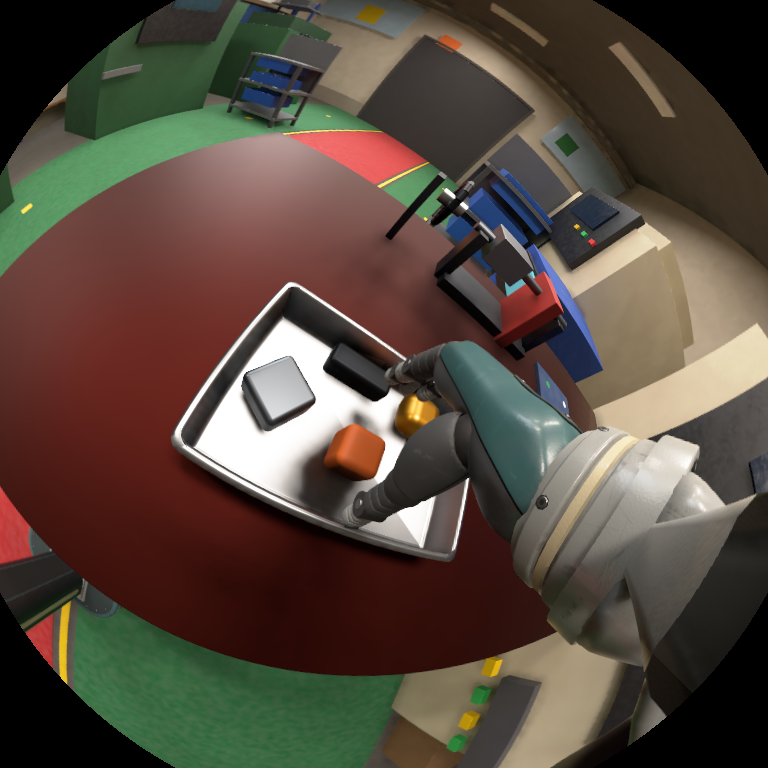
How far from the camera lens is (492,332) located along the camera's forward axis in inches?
20.14

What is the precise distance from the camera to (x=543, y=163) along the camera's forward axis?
5.501 ft

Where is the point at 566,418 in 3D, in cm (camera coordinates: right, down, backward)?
(6.1, 1.1, -7.3)

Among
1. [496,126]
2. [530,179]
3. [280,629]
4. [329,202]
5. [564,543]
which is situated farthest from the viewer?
[496,126]

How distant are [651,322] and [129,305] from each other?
2.475 metres

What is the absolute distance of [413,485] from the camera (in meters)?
0.107

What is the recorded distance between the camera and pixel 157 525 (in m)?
0.128

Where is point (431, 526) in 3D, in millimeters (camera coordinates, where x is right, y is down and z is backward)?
(51, 154, -252)

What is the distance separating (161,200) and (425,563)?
1.908 feet

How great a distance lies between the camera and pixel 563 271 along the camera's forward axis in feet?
5.115

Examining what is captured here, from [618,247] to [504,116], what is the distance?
20.354ft

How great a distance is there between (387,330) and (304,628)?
0.352m

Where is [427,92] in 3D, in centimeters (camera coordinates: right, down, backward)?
(106.8, -715.6, -351.2)

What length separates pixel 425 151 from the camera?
4.938 metres

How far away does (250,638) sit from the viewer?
4.88 inches

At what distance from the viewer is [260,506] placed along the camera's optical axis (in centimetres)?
18.4

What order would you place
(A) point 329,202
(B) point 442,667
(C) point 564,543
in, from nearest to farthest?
(C) point 564,543 < (B) point 442,667 < (A) point 329,202

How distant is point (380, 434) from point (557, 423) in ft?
0.696

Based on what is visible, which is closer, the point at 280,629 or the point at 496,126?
the point at 280,629

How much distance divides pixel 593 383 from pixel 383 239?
7.709 ft

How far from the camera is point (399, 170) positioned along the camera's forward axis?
3371 mm

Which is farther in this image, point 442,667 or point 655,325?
point 655,325
